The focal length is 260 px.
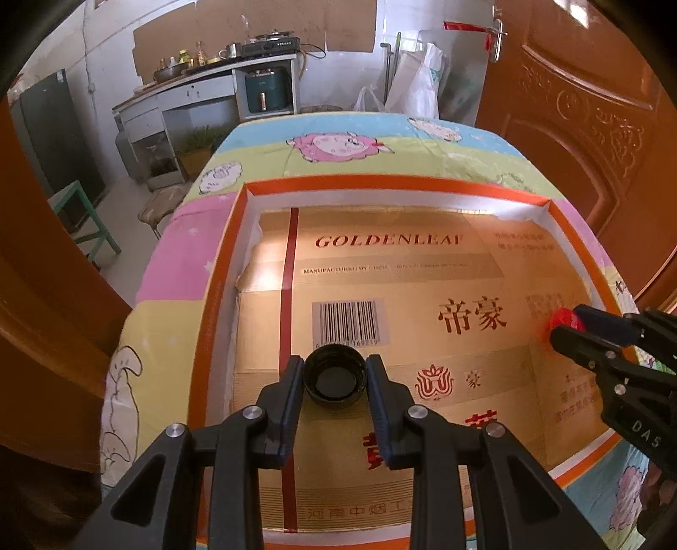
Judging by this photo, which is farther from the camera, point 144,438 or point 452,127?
point 452,127

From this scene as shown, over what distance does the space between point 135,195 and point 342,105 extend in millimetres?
1700

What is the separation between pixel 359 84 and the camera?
1.364 meters

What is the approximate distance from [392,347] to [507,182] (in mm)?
290

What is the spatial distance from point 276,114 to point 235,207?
4.889 feet

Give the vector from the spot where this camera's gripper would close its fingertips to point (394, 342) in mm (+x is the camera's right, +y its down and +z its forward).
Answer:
(31, -10, 5)

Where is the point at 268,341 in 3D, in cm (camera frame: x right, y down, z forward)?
(-3.7, 2.5, 13.8)

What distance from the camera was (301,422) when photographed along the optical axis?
116mm

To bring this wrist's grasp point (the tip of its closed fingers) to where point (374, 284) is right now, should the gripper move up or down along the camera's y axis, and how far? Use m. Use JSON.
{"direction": "up", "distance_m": 0.042}

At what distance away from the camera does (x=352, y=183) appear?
0.615ft

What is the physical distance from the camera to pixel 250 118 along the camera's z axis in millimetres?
1221

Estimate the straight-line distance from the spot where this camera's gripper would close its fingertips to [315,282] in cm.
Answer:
5.3

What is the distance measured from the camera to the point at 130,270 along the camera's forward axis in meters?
1.020

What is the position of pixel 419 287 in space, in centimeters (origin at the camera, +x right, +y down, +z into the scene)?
(5.1, -0.5, 15.5)

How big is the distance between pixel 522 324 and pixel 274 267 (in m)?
0.171

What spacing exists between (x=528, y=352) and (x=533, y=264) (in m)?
0.083

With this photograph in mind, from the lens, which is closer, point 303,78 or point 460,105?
point 460,105

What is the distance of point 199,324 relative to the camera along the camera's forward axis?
0.367ft

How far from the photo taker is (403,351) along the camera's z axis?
0.133 meters

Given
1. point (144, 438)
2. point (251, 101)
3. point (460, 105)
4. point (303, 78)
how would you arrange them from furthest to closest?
point (303, 78) → point (251, 101) → point (460, 105) → point (144, 438)

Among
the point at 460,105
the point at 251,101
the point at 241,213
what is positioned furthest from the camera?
the point at 251,101

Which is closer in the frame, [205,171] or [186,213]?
[186,213]

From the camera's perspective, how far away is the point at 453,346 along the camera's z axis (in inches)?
5.25

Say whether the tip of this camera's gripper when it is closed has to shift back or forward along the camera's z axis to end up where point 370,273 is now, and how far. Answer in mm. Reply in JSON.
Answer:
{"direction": "forward", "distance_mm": 32}

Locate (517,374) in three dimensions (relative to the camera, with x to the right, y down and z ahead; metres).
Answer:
(0.109, 0.047, 0.123)

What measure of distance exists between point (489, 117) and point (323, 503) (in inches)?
41.98

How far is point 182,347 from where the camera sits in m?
0.135
